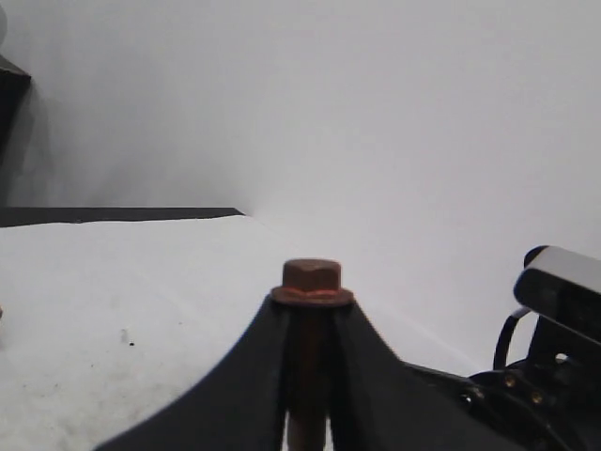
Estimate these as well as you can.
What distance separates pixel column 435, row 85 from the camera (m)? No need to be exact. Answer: 0.70 m
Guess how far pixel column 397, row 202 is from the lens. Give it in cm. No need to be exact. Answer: 75 cm
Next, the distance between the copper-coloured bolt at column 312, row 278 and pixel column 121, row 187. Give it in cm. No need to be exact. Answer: 113 cm
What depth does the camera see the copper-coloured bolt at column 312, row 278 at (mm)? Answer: 112 mm
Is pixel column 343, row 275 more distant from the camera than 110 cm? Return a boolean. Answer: false
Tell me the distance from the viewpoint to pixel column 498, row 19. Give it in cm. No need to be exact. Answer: 64 cm
